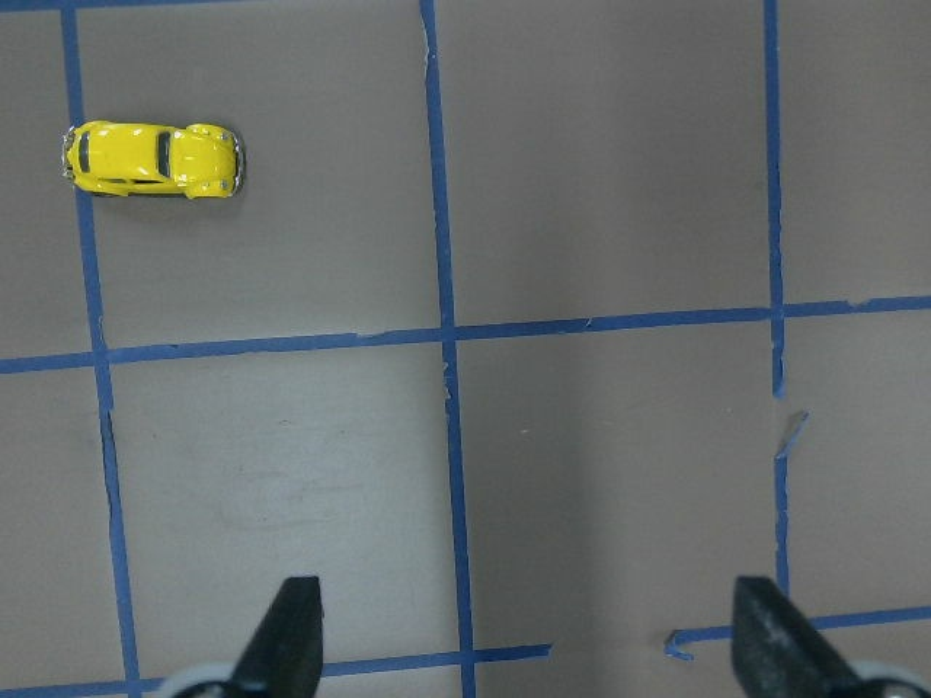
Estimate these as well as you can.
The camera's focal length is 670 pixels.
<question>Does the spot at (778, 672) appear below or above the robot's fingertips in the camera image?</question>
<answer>Below</answer>
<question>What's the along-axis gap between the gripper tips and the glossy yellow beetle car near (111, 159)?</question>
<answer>287 mm</answer>
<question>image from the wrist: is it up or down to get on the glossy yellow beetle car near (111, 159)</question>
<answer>Up</answer>
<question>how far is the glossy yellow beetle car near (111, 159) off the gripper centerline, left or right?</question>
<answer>Left by 243 mm</answer>
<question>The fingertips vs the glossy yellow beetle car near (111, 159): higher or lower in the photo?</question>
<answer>Lower</answer>
